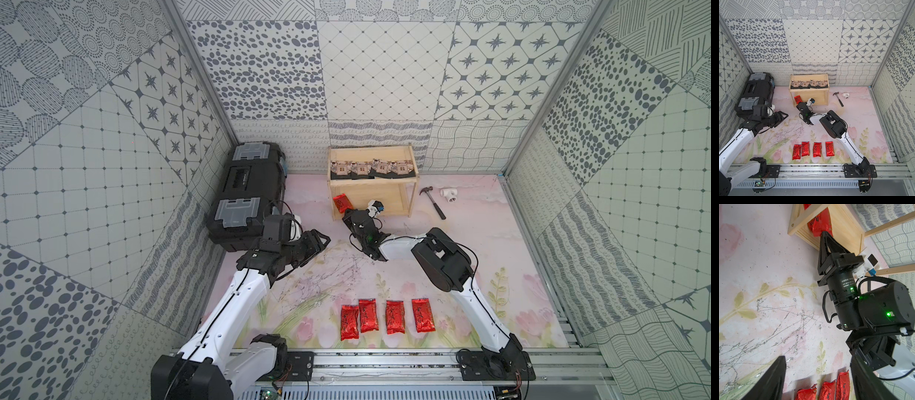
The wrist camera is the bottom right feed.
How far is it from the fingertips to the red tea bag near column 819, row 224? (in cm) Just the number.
25.5
